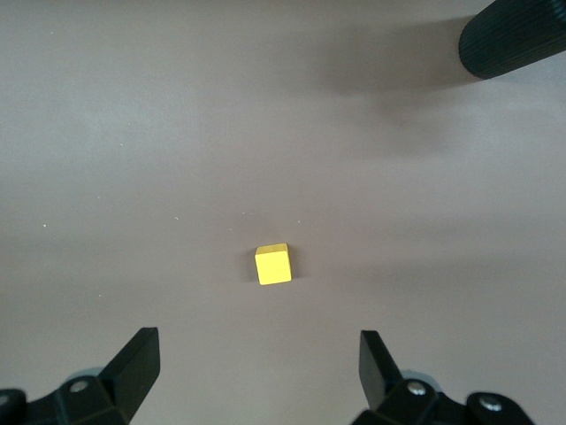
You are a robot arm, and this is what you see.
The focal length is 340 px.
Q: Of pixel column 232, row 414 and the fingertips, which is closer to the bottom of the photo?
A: Pixel column 232, row 414
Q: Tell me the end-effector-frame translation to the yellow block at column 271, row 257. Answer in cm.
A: 0.6 centimeters to the left / 4.8 centimeters down / 35.5 centimeters forward
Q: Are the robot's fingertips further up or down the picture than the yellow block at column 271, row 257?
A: Down
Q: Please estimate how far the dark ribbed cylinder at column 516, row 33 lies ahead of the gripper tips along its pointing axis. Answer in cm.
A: Approx. 25.5 centimeters
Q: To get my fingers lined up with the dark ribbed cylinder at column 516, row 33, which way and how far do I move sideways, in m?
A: 0.280 meters to the right
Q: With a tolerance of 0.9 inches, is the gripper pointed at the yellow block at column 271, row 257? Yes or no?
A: No
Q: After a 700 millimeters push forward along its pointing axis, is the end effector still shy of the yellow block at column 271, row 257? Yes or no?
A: No
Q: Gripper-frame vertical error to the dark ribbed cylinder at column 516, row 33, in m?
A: 0.240 meters up
